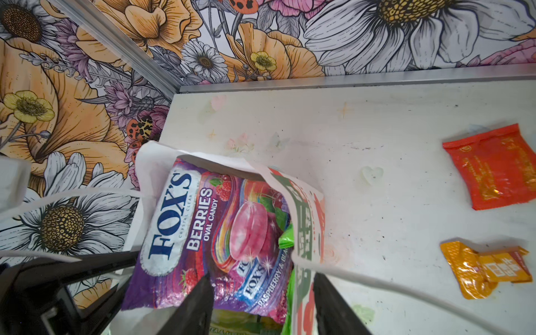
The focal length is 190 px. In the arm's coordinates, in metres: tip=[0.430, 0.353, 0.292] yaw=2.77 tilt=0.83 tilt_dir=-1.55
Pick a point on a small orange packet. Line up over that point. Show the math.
Small orange packet: pixel (479, 270)
Spot straight below the gripper: (320, 249)
Gap right in the picture: about 0.206 m
Gap up in the picture: about -0.019 m
Picture right, in the arm's axes = (cos(yaw), sin(yaw)) = (cos(2.77), sin(2.77)) = (-0.932, 0.363)
Picture up, in the arm's axes = (-sin(yaw), cos(yaw)) = (-0.363, -0.932)
Move = gap right * picture right + gap up * picture up = 0.206 * (-0.932, 0.363) + (-0.019) * (-0.363, -0.932) = (-0.185, 0.092) m
Goal = tip + move = (0.430, 0.353) + (-0.185, 0.092) = (0.245, 0.445) m
Distance to move = sqrt((-0.185)^2 + 0.092^2) = 0.207 m
Lined up before the move (within 0.02 m)? 0.207 >= 0.02, so no
